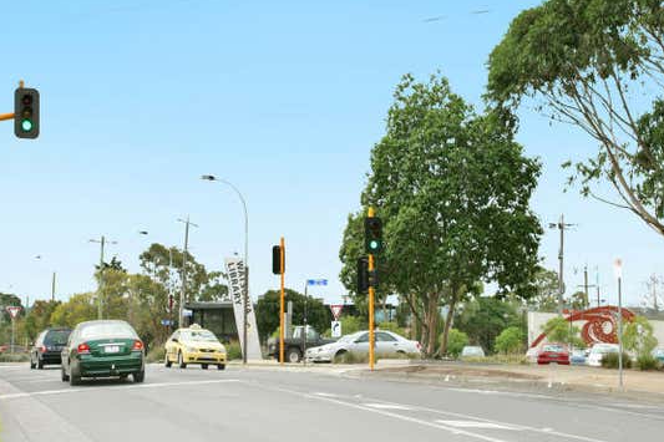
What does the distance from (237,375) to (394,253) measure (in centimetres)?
998

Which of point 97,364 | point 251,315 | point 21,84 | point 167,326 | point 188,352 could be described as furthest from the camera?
point 167,326

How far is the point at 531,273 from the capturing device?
129 feet

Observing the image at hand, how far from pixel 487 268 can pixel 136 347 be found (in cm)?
1806

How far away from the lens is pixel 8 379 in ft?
96.9

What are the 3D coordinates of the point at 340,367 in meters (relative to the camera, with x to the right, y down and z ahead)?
(0.31, 5.23, 35.85)

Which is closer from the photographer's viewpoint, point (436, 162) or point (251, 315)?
point (436, 162)

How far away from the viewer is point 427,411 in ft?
53.8

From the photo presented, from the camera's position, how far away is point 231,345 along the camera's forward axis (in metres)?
58.7

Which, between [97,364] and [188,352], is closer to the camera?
[97,364]

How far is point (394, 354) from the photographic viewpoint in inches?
1803

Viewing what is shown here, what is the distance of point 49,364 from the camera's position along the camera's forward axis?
4015cm

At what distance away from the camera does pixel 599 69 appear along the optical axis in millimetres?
26085

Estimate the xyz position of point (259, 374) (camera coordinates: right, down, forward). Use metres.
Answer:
(-2.22, 4.72, 30.99)

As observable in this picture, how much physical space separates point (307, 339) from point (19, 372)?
19957 millimetres

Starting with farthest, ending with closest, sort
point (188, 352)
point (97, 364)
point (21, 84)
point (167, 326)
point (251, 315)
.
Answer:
point (167, 326), point (251, 315), point (188, 352), point (97, 364), point (21, 84)

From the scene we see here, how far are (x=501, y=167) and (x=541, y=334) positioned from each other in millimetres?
28040

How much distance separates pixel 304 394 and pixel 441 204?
59.0 feet

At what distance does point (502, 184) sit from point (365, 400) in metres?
20.3

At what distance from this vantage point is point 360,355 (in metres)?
43.3

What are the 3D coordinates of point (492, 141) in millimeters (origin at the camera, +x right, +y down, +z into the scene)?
(6054, -3002, 38057)

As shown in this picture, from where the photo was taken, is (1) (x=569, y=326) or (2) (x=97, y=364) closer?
(2) (x=97, y=364)

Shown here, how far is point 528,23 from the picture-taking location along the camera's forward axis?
2760 cm
